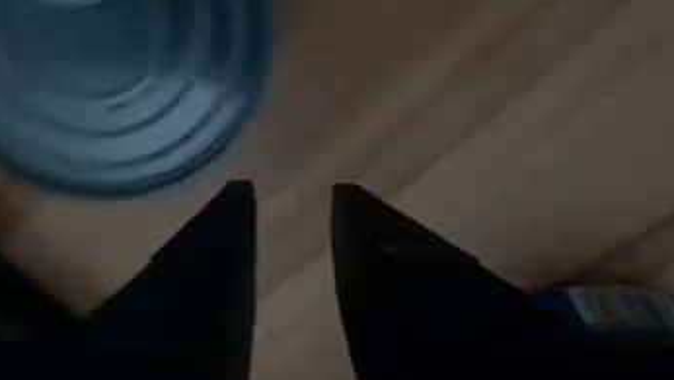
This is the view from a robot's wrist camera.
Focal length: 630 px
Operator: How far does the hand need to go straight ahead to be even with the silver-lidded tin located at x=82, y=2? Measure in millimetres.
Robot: 63
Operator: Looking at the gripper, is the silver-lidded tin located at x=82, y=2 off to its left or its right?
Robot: left
